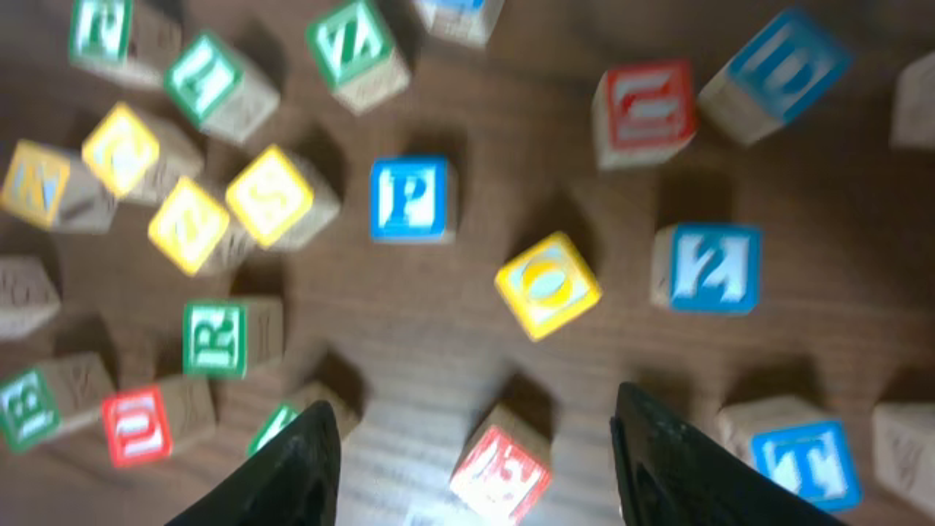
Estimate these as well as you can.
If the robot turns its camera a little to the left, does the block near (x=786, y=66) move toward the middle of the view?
no
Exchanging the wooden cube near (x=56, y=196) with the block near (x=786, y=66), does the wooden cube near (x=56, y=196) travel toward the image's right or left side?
right
